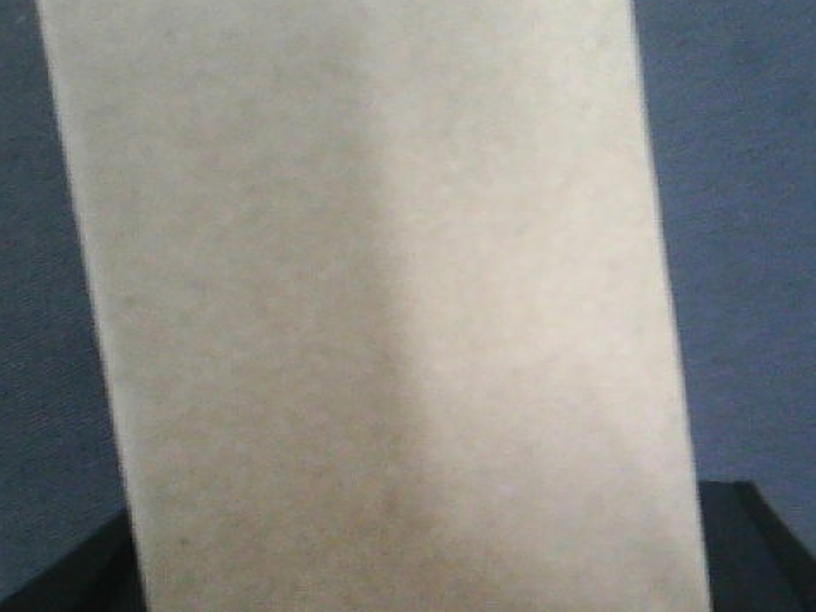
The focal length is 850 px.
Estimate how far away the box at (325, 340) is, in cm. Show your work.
True size ≈ 5.3 cm
Opposite edges: (106, 370), (668, 295)
Size in the image = √((668 − 106)² + (370 − 295)²) = 567 px
Depth = focal length × true size / size in the image = 850 × 5.3 / 567 = 7.9 cm
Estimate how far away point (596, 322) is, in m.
0.082
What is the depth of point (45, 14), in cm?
7.7
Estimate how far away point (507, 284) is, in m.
0.081
